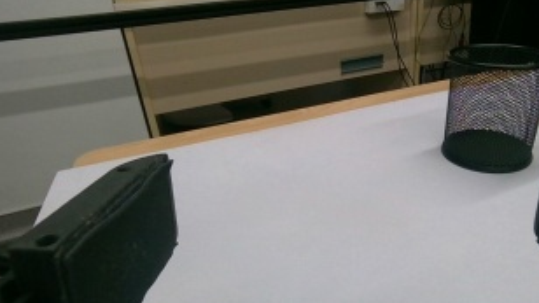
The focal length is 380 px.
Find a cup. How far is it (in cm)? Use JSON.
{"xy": [497, 107], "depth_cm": 31.5}
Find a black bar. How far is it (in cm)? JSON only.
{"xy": [207, 13], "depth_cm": 105.5}
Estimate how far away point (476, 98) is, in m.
0.32
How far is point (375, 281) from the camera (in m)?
0.23
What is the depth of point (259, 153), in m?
0.40
